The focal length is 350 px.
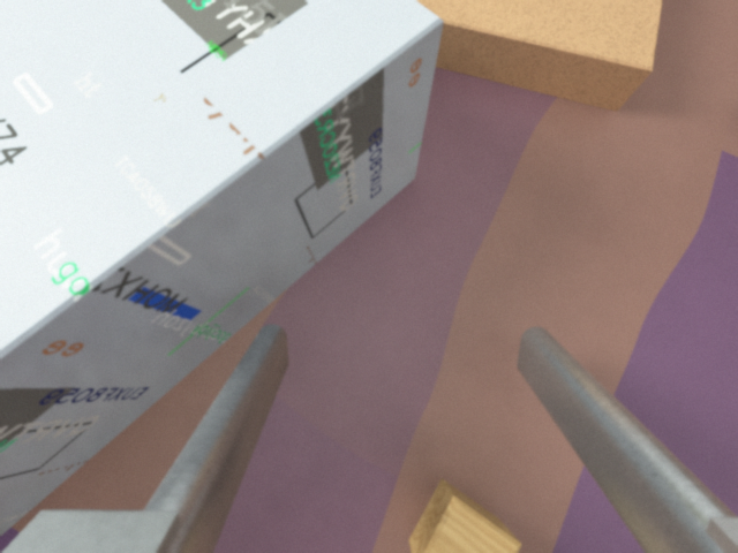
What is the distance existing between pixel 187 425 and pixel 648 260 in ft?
0.569

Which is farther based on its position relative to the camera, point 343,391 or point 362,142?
point 343,391

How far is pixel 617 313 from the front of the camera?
0.409 feet

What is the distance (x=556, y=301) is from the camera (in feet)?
0.415

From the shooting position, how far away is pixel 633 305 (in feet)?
0.412

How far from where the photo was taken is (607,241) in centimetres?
13.3

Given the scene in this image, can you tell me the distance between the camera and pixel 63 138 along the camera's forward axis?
0.072 meters

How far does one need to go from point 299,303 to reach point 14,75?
91 millimetres

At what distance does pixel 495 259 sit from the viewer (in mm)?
132

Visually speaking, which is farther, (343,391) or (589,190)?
(589,190)

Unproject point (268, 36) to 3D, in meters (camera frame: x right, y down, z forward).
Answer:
(-0.023, -0.054, 0.079)

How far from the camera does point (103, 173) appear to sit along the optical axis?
6.9 cm

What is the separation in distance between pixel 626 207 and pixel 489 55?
0.270 ft

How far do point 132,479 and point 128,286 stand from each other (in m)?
0.082

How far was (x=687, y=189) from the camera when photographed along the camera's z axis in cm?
13.8

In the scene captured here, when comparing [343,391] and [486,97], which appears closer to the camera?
[343,391]

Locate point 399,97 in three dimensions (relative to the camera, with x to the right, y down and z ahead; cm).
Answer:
(0.8, -4.6, 9.0)
